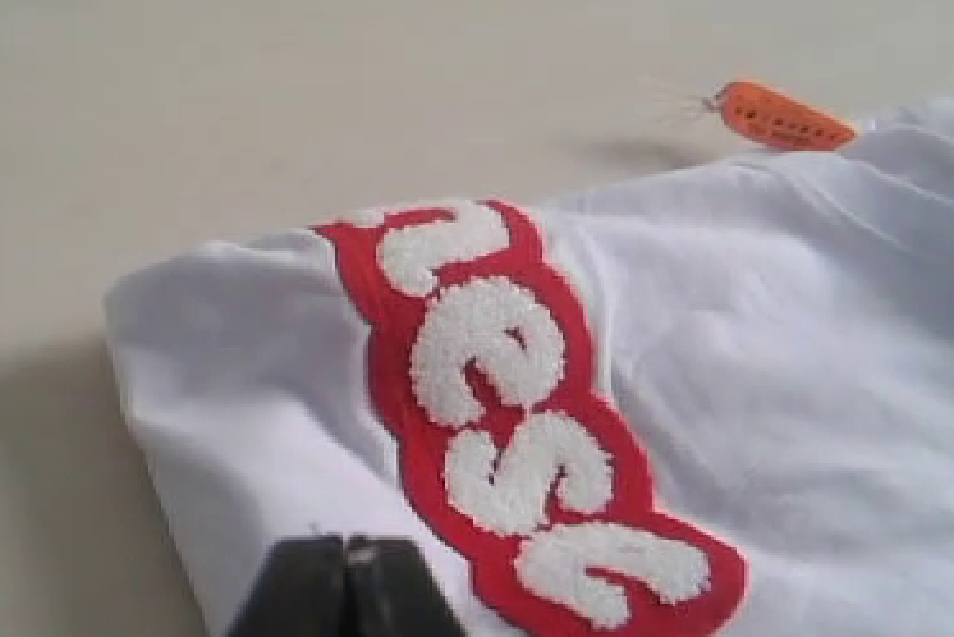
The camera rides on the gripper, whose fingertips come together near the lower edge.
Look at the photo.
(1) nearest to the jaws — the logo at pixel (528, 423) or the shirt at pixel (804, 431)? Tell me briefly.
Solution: The logo sits closer.
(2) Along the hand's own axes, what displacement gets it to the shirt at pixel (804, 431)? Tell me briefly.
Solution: Go 0.127 m right, 0.086 m down and 0.213 m forward.
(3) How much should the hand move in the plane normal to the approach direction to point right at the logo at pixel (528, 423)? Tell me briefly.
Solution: Move 0.050 m right and 0.081 m down.
